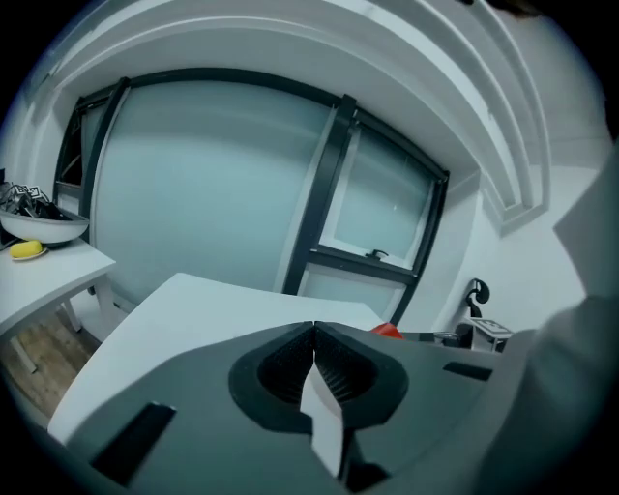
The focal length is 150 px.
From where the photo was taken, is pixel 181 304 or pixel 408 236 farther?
pixel 408 236

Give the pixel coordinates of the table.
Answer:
[194, 310]

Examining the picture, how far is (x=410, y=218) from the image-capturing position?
2.897 feet

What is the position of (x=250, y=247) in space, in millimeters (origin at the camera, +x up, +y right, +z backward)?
(8, -314, -731)

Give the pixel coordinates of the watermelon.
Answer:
[387,332]

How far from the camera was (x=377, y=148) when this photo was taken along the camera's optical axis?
0.731m

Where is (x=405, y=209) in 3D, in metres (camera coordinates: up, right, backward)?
(0.263, 0.632, -0.860)

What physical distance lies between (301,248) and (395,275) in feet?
2.183

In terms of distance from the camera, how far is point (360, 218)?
2.683ft

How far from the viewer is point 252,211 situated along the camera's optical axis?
0.691 m

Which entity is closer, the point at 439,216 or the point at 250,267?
the point at 250,267

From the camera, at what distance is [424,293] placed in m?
0.856

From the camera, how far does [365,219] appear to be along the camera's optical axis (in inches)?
32.44

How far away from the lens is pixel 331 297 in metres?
0.913

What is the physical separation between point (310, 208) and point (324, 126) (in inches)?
18.92

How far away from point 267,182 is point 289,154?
0.184 metres

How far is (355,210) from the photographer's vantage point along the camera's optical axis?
2.623 feet

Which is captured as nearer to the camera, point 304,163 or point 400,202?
point 304,163

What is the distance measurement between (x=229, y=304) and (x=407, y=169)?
3.920 feet
